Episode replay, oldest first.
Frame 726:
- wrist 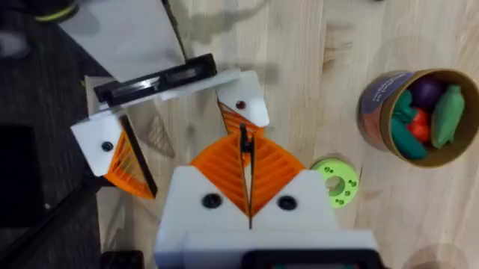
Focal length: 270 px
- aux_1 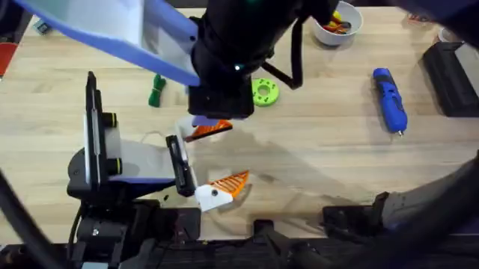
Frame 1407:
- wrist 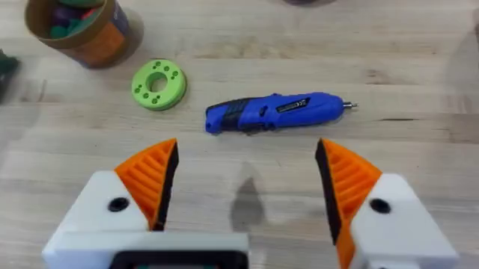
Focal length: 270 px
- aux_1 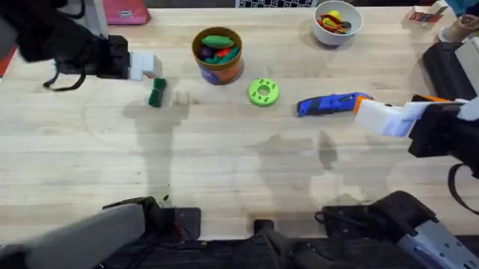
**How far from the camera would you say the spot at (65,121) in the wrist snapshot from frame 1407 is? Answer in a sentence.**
The photo places the spot at (65,121) in the wrist snapshot from frame 1407 at a depth of 47.5 cm.

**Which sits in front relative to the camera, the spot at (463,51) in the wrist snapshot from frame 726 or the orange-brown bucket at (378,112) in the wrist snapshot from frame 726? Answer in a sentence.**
Between the spot at (463,51) in the wrist snapshot from frame 726 and the orange-brown bucket at (378,112) in the wrist snapshot from frame 726, the one more in the foreground is the orange-brown bucket at (378,112) in the wrist snapshot from frame 726.

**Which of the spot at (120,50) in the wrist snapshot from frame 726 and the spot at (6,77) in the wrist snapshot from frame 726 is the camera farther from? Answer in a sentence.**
Between the spot at (120,50) in the wrist snapshot from frame 726 and the spot at (6,77) in the wrist snapshot from frame 726, the object deeper in the scene is the spot at (6,77) in the wrist snapshot from frame 726.

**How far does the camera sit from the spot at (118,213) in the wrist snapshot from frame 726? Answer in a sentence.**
The spot at (118,213) in the wrist snapshot from frame 726 is at a depth of 45.7 cm.

